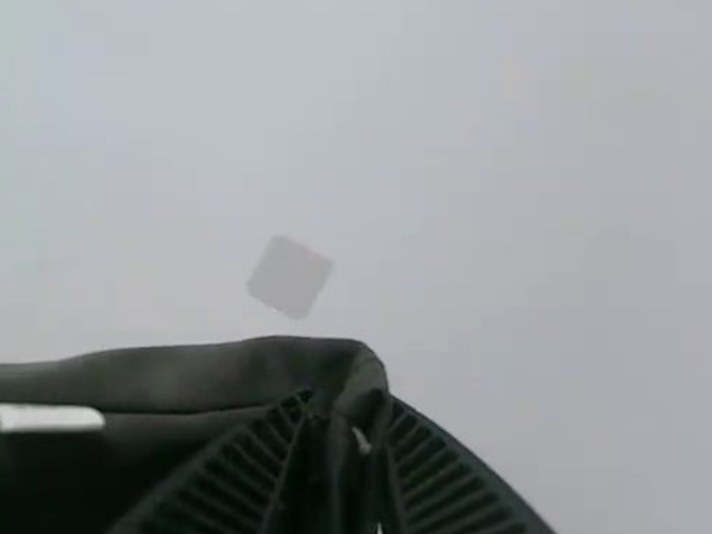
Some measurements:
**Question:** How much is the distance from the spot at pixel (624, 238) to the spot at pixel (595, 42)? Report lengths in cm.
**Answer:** Close to 12.2 cm.

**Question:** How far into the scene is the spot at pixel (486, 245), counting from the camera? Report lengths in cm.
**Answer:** Depth: 39.6 cm.

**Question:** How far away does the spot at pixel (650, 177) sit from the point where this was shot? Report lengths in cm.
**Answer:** About 38.1 cm.

